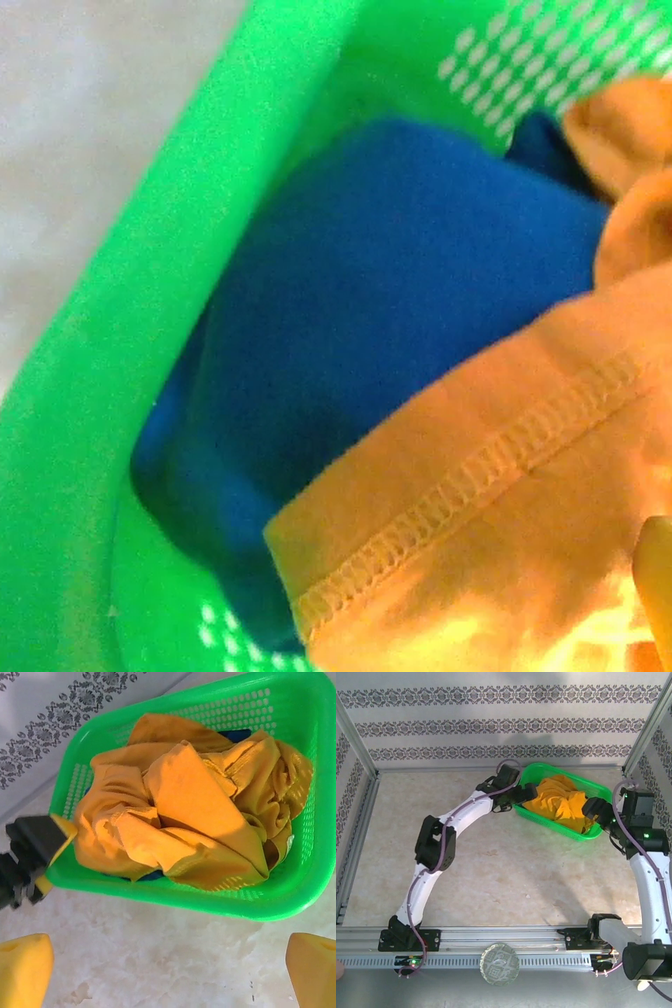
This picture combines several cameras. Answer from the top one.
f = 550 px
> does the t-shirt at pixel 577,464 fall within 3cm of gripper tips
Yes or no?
no
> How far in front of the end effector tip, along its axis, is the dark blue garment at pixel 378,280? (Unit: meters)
0.05
